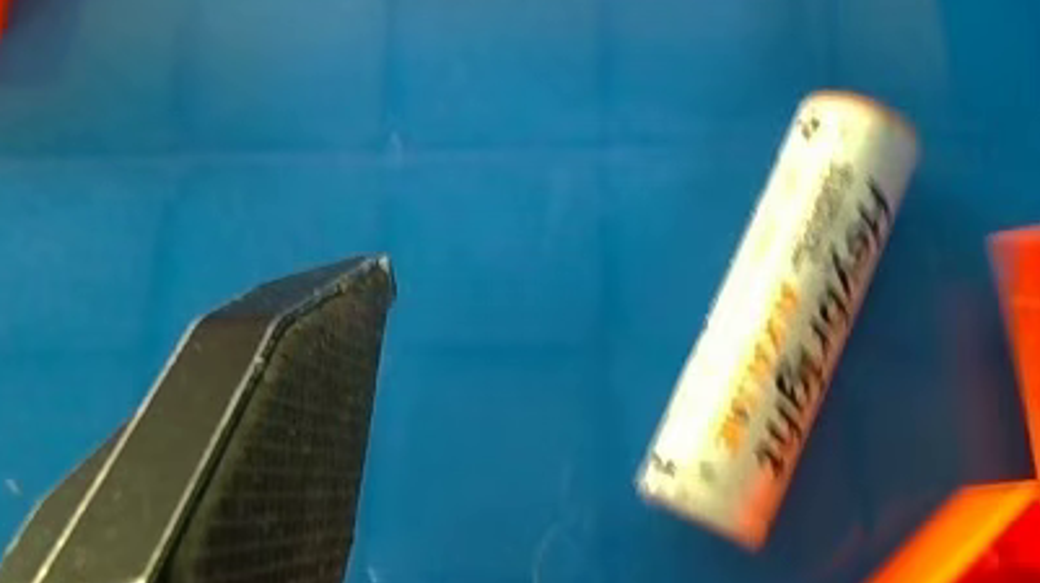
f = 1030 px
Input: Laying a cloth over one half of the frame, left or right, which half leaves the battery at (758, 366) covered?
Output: right
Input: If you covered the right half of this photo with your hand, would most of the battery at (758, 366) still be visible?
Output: no
